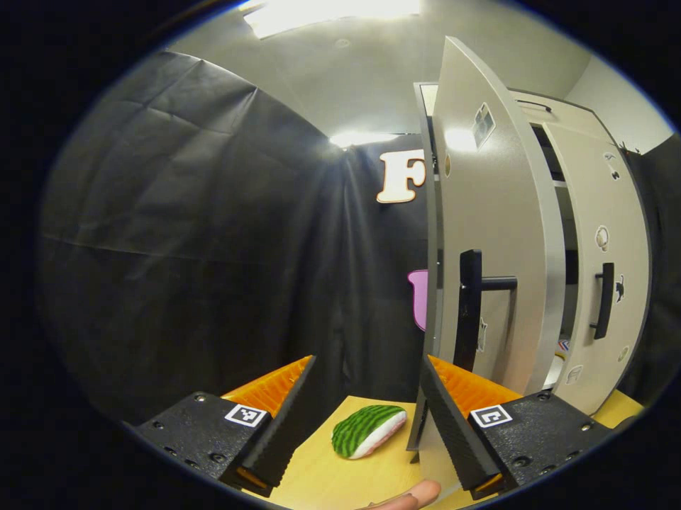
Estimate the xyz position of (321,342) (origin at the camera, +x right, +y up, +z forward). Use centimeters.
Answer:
(-9.4, -44.4, 94.8)

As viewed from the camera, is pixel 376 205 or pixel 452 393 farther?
pixel 376 205

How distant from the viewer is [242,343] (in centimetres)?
57.9

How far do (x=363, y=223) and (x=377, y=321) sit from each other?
52.1 cm

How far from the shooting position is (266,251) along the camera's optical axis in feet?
2.281

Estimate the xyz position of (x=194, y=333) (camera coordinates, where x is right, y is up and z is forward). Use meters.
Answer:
(-0.366, -0.210, 0.437)

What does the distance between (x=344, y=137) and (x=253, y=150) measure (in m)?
0.679

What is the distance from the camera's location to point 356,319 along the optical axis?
3.373 feet

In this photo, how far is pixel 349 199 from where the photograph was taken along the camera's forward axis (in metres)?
1.085

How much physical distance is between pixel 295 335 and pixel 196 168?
717 mm

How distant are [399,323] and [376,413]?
492 millimetres

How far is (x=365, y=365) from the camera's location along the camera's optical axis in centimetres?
99.5

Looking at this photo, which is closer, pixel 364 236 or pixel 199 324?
pixel 199 324

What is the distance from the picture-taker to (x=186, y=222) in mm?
437

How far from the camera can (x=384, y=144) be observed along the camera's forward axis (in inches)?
40.29

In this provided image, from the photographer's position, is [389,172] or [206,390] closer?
[206,390]

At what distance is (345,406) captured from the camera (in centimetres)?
75.2

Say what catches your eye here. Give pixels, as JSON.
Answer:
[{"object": "yellow floor", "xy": [345, 475]}, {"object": "white shoe", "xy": [561, 345]}]
